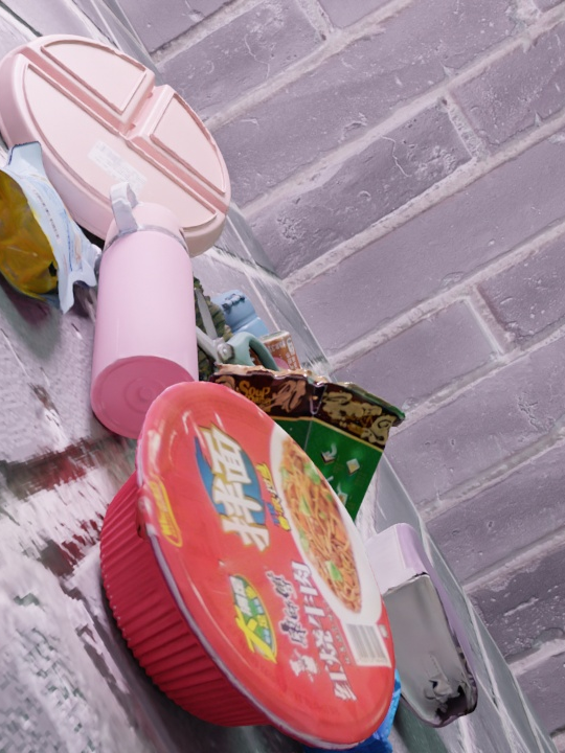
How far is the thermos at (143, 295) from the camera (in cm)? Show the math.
Edge pixels: (132, 188), (119, 436)
Physical span across the view ≈ 16.4 cm
Span in pixels = √((132 - 119)² + (436 - 188)²) = 248 px
Focal length ≈ 960 px
Distance = focal length · physical span / span in pixels = 960 · 16.4 / 248 = 63.5 cm
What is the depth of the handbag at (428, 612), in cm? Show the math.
Edge pixels: (399, 523), (448, 725)
Physical span across the view ≈ 20.7 cm
Span in pixels = √((448 - 399)² + (725 - 523)²) = 208 px
Distance = focal length · physical span / span in pixels = 960 · 20.7 / 208 = 95.5 cm
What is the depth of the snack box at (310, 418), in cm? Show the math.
Edge pixels: (217, 366), (361, 506)
Physical span across the view ≈ 14.5 cm
Span in pixels = √((361 - 217)² + (506 - 366)²) = 201 px
Distance = focal length · physical span / span in pixels = 960 · 14.5 / 201 = 69.3 cm
